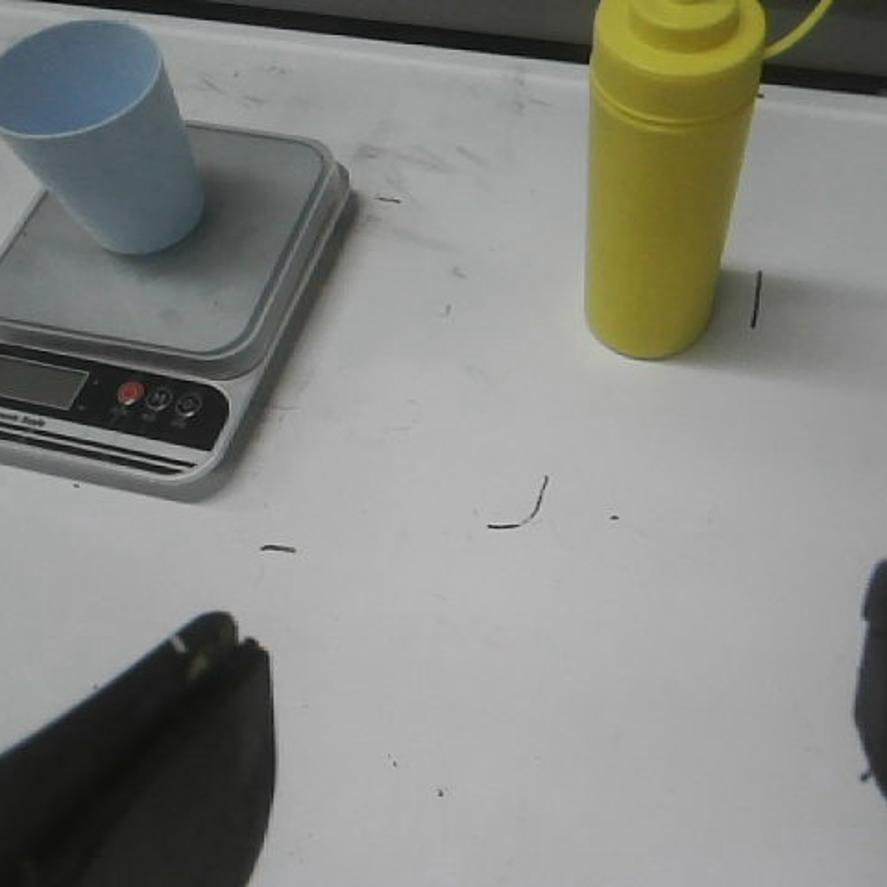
If the gripper sweeps from the far left of the camera view to the far right, does it pass the bottle at (675, 63) before or after passing its current position?
Answer: after
Where, left or right, would the cup at (78, 100) be in a left-right mirrored copy of the picture?
Answer: right
If the cup at (78, 100) and the bottle at (675, 63) traded places in a tray, with the cup at (78, 100) moving to where the bottle at (675, 63) is, which way in the image would the cup at (78, 100) move, left or right?
Answer: right
